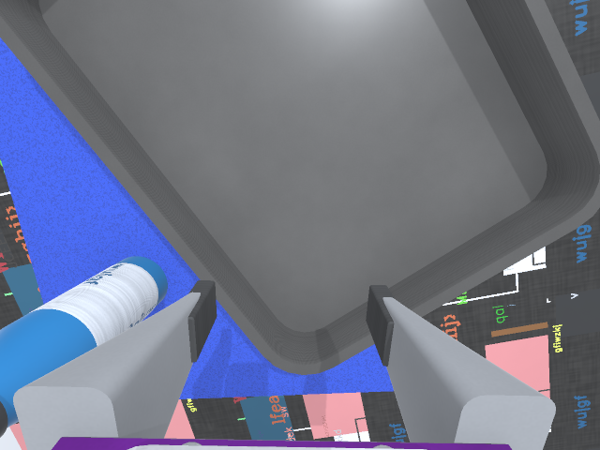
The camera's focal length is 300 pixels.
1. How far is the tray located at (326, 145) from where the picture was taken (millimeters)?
It's roughly 201 millimeters from the lens.
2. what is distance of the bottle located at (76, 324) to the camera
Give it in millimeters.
The depth is 148 millimeters.
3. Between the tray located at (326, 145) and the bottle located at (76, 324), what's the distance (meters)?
It's about 0.174 meters.
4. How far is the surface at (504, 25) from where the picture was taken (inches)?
The depth is 6.5 inches.
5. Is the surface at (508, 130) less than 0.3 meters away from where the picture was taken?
Yep.
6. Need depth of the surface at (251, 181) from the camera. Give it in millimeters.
Close to 208 millimeters.
